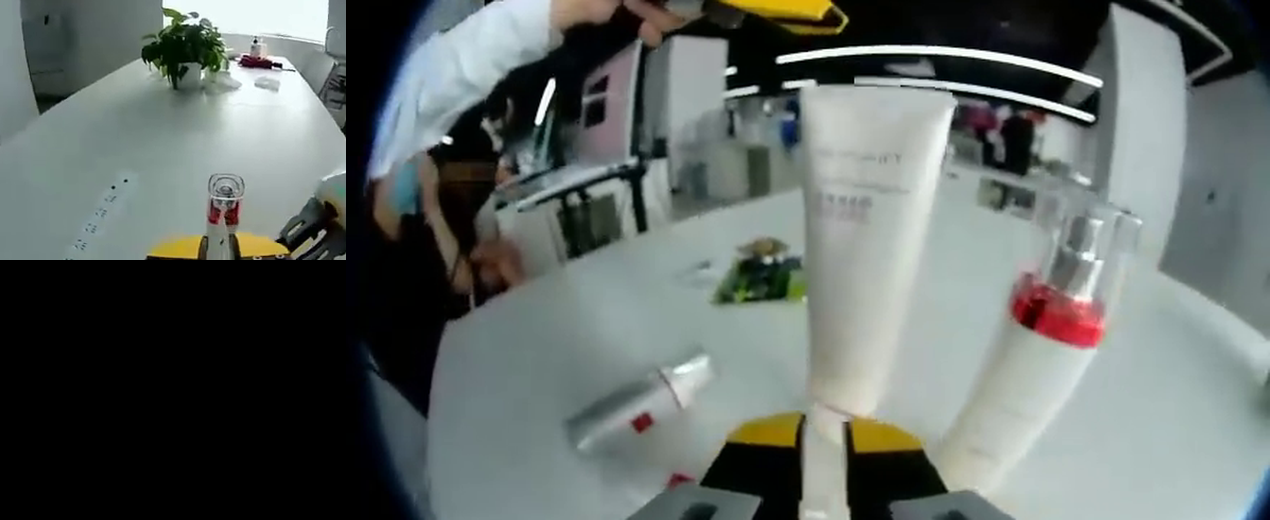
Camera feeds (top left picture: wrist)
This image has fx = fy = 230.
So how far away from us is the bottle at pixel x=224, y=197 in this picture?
0.227 meters
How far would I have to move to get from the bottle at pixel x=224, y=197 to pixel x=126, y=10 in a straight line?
2.645 meters
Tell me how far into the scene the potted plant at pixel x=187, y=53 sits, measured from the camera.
0.871 meters
